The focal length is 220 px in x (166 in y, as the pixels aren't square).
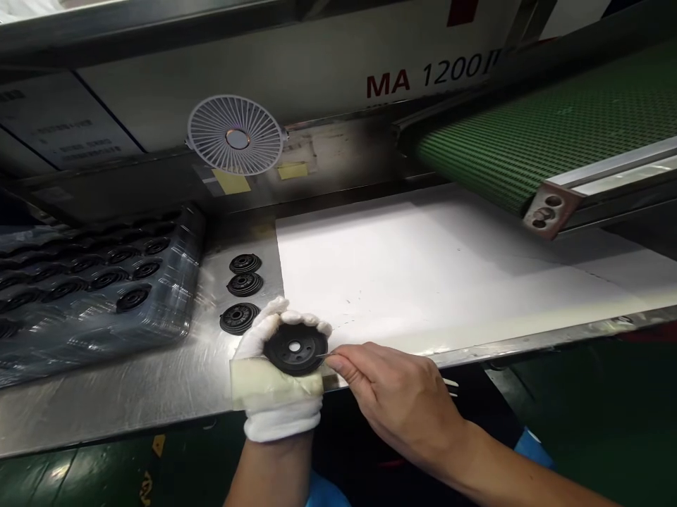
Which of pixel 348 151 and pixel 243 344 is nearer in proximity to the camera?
pixel 243 344

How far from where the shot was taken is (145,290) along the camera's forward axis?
32.1cm

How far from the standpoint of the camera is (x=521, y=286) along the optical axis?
13.98 inches

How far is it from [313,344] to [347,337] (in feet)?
0.27

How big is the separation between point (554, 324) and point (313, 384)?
0.32 metres

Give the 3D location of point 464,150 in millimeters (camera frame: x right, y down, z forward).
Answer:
(167, -184, 313)

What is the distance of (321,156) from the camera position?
534 millimetres

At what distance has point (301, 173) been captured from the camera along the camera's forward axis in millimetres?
556

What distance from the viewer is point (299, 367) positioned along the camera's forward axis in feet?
0.72

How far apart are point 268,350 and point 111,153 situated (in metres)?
0.67

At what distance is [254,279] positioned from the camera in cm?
38.9

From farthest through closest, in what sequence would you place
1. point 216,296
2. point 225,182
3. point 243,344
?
point 225,182, point 216,296, point 243,344

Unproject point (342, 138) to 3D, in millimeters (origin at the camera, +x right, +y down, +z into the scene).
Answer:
(8, -360, 519)

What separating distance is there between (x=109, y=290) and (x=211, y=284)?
0.17m

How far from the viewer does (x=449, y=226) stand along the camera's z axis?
47.4cm

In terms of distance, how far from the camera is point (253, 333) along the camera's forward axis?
201 millimetres

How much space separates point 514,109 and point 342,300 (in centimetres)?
43.7

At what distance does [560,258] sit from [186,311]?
24.33 inches

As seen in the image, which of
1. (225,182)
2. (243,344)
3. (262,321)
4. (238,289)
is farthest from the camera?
(225,182)

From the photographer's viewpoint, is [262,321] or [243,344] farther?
[262,321]

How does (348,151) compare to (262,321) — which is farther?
(348,151)

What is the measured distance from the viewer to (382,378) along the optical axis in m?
0.18

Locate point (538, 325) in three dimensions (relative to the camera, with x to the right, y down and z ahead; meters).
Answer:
(0.252, 0.121, 0.311)
